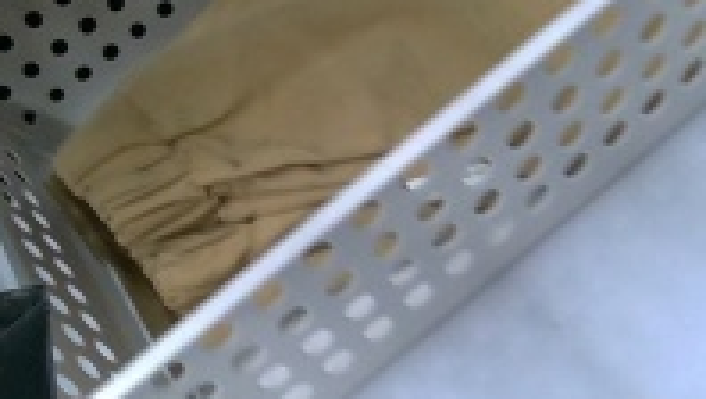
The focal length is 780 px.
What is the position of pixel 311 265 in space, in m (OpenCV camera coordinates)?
(-0.010, 0.016, 0.186)

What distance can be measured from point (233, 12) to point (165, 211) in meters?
0.091

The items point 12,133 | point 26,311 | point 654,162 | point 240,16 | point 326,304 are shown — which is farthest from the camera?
point 12,133

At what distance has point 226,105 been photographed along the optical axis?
0.292 meters

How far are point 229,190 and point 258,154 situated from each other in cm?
1.6

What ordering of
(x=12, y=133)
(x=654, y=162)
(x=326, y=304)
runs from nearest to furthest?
(x=326, y=304) → (x=654, y=162) → (x=12, y=133)

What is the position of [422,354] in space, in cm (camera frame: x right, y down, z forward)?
(2.2, 4.8, 23.8)

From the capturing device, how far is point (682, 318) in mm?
216

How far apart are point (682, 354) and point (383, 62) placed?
14.0 centimetres

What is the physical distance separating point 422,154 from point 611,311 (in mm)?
90

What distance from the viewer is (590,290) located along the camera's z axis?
0.230 metres

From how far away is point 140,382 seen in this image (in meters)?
0.167

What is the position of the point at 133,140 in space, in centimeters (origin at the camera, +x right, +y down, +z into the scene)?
(-8.1, -2.1, 28.9)

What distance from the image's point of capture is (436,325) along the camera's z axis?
241 mm

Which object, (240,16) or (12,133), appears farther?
(12,133)

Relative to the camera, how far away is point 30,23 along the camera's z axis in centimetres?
31.8

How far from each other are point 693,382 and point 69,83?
268mm

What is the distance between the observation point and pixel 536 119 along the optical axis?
0.199m

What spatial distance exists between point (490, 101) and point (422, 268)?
58mm

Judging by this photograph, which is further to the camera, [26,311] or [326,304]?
[326,304]

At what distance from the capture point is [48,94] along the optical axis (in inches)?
13.12

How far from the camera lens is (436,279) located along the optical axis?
8.72 inches

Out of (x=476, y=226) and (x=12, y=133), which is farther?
(x=12, y=133)
